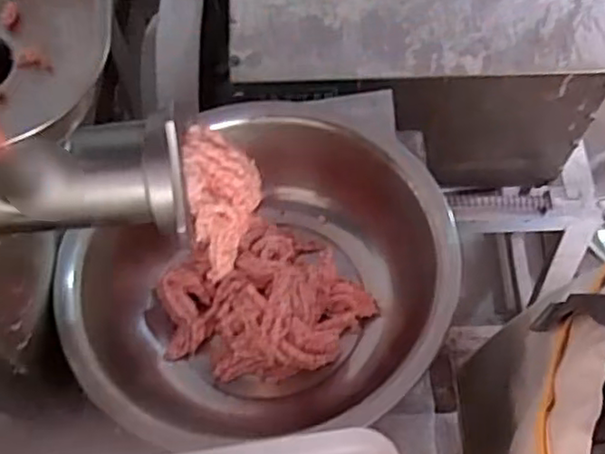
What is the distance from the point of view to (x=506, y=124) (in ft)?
3.267

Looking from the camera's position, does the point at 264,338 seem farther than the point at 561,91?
No

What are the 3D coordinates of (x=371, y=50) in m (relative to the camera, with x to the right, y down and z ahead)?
(0.093, -0.238, 0.887)

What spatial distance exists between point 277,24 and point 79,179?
1.646ft

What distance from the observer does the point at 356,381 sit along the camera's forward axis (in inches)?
25.44

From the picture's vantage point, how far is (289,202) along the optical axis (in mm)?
735

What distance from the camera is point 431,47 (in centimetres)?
88.1

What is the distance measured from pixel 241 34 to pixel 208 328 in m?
0.413

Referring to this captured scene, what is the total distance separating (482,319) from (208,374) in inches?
42.94

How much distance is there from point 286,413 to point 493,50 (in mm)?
561

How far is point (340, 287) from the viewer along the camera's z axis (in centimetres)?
68.4

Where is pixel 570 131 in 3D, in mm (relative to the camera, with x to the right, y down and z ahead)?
(415, -147, 1010)

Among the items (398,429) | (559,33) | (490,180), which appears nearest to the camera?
(398,429)

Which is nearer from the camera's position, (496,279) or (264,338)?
(264,338)

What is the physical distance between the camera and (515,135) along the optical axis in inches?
40.55

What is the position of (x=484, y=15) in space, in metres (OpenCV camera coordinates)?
(0.246, -0.285, 0.888)

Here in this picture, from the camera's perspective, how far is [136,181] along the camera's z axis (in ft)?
1.544

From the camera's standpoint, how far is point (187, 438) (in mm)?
523

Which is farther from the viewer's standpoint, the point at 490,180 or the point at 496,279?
the point at 496,279

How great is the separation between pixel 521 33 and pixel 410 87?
0.545 feet

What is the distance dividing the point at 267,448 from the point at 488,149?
0.744 m

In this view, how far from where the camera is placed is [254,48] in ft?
2.901

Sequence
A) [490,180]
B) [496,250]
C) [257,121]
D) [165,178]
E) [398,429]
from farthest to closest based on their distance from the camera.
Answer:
[496,250], [490,180], [257,121], [398,429], [165,178]
